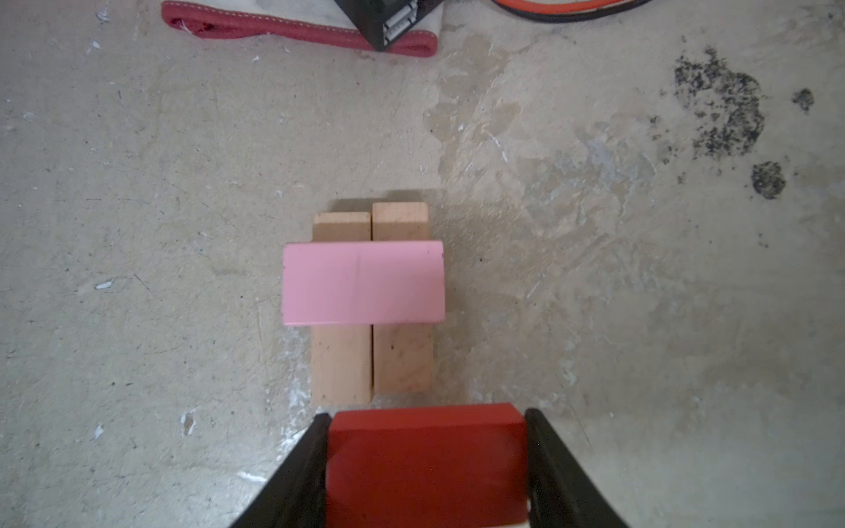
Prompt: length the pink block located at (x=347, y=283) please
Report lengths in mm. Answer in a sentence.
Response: Based on the photo, the length of the pink block located at (x=347, y=283) is estimated at 60 millimetres.

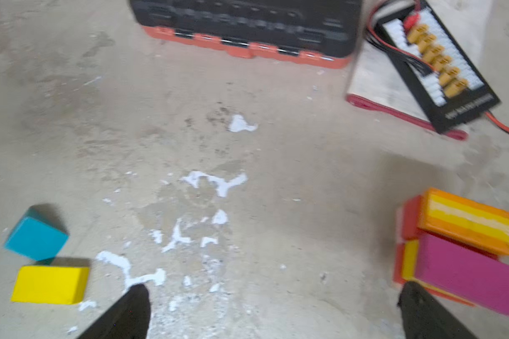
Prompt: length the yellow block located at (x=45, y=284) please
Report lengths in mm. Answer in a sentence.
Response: Based on the photo, the length of the yellow block located at (x=45, y=284) is estimated at 62 millimetres.

